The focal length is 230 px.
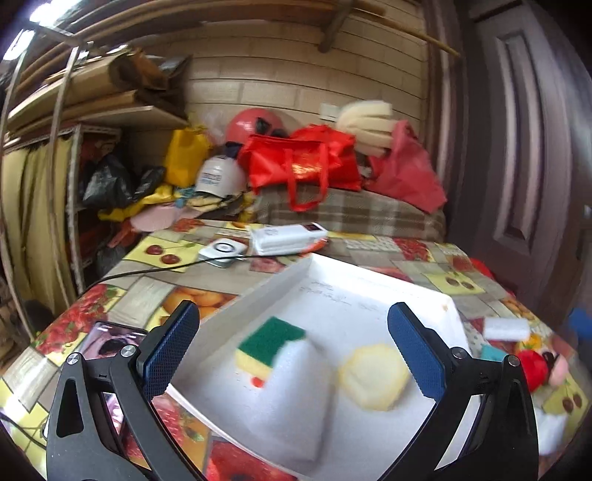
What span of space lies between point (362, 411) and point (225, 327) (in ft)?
0.488

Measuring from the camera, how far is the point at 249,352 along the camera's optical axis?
0.553 feet

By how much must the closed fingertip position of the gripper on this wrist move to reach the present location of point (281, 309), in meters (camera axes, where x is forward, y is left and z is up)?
(0.148, 0.015, -0.050)

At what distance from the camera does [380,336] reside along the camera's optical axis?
0.816ft

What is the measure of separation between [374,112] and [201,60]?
0.885 meters

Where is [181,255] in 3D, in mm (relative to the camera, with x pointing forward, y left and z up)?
(373, 199, -23)

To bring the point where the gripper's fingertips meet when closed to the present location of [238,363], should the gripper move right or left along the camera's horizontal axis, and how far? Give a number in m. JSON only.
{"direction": "left", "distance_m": 0.049}

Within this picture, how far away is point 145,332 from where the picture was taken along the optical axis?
0.181 meters

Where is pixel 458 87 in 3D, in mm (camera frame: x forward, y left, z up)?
(619, -729, 681)

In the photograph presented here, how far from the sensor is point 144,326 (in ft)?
0.642

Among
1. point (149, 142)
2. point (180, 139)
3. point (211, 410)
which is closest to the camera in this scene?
point (211, 410)

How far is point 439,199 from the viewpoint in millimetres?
691

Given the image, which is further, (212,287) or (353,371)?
(212,287)

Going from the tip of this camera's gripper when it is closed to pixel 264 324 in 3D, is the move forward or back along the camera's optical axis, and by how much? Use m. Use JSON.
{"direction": "forward", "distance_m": 0.073}

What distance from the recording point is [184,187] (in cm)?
78.8

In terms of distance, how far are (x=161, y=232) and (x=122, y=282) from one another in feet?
0.686

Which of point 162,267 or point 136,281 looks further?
point 162,267

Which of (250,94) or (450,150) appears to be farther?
(250,94)

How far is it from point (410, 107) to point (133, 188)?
136.3cm

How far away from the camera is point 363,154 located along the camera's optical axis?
848 mm

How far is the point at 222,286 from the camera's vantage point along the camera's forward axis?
315mm

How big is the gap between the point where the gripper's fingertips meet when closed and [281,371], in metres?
0.056

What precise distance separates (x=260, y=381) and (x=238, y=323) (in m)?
0.070

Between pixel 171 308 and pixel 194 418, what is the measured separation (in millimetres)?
148

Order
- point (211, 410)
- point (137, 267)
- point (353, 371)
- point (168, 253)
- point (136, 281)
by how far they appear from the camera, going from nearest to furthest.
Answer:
point (211, 410), point (353, 371), point (136, 281), point (137, 267), point (168, 253)

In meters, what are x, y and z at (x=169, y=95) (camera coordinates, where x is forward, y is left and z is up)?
(0.717, 0.526, 0.627)

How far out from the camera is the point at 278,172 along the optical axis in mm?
680
